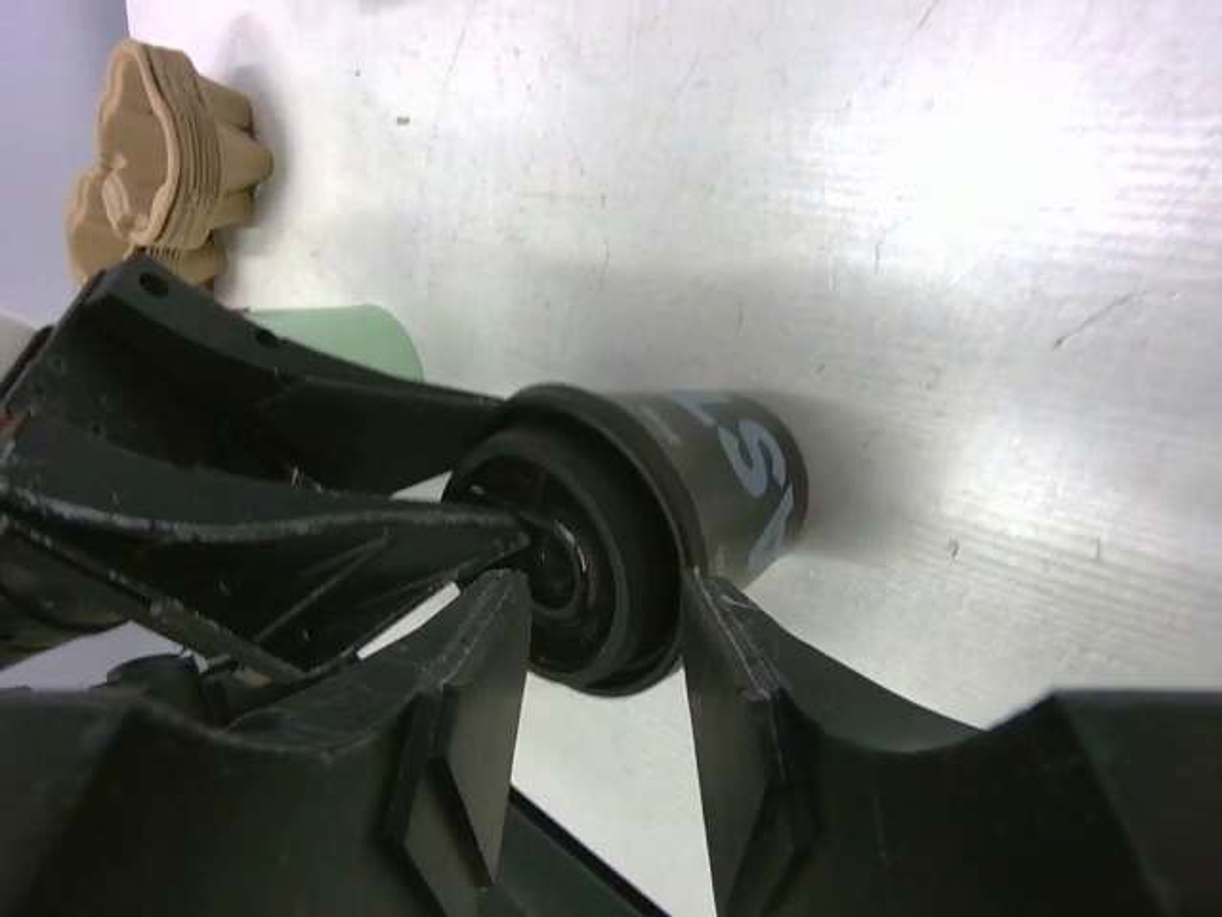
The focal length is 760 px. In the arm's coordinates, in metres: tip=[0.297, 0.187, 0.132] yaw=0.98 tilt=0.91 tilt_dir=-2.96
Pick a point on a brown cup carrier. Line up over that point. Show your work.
Brown cup carrier: pixel (180, 167)
Where the gripper would land: (865, 435)
Error right in the picture ≈ -0.392 m
Error up in the picture ≈ 0.102 m
Picture right, in the arm's axes = (cos(yaw), sin(yaw)) = (cos(0.98), sin(0.98)) = (0.557, 0.830)
Picture up, in the arm's axes = (-sin(yaw), cos(yaw)) = (-0.830, 0.557)
Move = error right · picture right + error up · picture up = -0.392 · (0.557, 0.830) + 0.102 · (-0.830, 0.557) = (-0.303, -0.269) m
Goal = tip + move = (0.297, 0.187) + (-0.303, -0.269) = (-0.006, -0.082) m
Distance to move = √((-0.303)² + (-0.269)²) = 0.405 m
Lined up before moving (within 0.02 m)? 0.405 ≥ 0.02, so no
